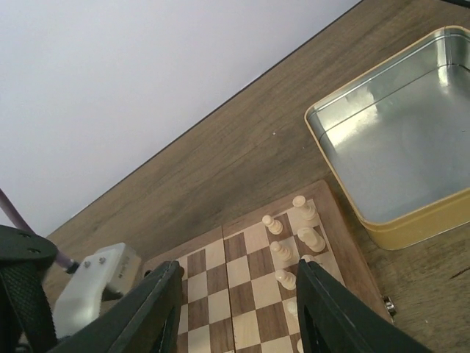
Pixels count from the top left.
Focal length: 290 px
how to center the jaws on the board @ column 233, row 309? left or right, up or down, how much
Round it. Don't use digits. left zero centimetres; down eighteen centimetres
